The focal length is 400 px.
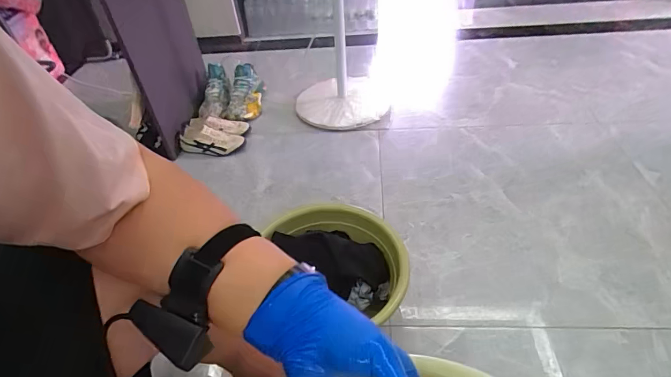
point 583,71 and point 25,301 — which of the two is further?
point 583,71

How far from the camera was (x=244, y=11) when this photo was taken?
6.903 feet

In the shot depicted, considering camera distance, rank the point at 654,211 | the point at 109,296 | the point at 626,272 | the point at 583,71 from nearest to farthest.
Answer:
the point at 109,296 → the point at 626,272 → the point at 654,211 → the point at 583,71

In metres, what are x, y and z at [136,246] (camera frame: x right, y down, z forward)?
(-0.180, 0.052, 0.359)

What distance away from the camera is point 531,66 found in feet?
5.561

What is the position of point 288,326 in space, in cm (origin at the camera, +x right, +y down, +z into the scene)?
(-3.7, 11.0, 31.7)

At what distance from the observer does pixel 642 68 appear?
5.451 feet

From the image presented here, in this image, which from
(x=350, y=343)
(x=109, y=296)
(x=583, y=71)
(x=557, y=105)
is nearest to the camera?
(x=350, y=343)

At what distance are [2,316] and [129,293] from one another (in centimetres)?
10.1

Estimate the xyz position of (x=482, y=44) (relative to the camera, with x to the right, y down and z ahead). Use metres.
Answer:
(0.681, -0.669, 1.844)

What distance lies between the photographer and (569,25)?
6.117ft

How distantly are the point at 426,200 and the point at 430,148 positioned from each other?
259mm

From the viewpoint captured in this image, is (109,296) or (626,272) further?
(626,272)

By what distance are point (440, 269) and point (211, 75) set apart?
1149 millimetres

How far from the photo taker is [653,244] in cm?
103.9

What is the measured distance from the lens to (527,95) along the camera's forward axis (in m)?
1.535

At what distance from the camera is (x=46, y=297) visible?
0.362 metres

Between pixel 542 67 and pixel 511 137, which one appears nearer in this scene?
pixel 511 137

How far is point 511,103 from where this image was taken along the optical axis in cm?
154.5

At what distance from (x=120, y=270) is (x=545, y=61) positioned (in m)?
1.836

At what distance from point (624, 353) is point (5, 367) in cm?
107.1

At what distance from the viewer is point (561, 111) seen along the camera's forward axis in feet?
4.754

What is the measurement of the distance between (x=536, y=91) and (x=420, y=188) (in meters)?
0.687
